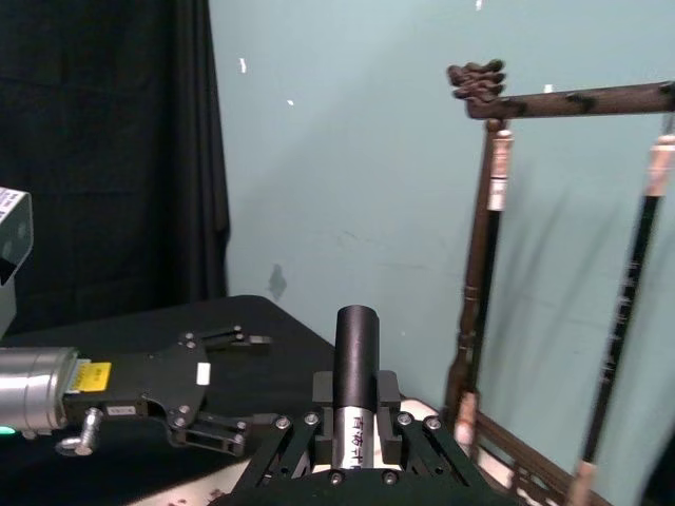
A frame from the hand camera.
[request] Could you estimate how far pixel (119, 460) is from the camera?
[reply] 16.0 inches
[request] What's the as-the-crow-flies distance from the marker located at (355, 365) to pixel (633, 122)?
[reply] 11.8 inches
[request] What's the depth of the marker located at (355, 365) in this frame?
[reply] 6.4 inches
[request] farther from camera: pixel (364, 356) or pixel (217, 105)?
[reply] pixel (217, 105)
